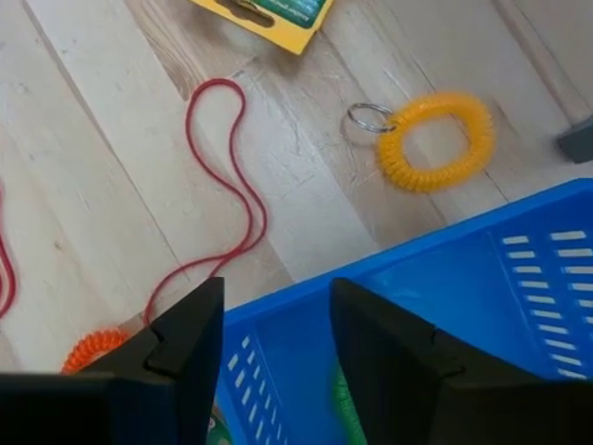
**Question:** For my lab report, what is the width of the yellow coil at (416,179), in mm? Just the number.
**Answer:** 57

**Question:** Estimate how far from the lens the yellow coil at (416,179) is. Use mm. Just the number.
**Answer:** 193

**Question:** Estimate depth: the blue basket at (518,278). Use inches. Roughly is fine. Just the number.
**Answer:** 7

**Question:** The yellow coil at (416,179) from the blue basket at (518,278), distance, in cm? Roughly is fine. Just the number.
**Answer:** 7

